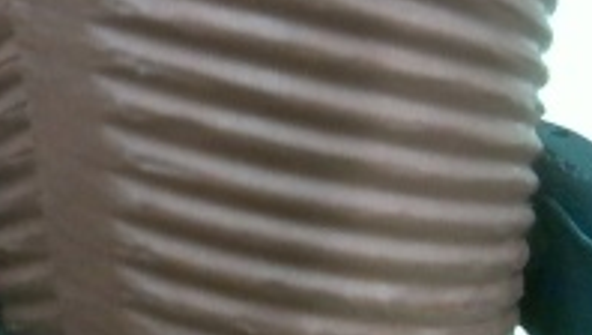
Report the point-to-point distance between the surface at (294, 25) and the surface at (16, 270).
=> 1.5 inches
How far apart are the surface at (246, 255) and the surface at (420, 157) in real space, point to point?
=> 0.7 inches
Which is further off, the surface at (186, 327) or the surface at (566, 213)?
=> The surface at (566, 213)
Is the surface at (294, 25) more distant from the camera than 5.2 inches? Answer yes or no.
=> No
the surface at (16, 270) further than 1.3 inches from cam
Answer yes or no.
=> Yes
